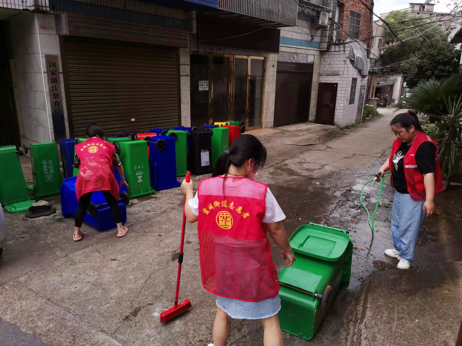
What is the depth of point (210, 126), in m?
7.81
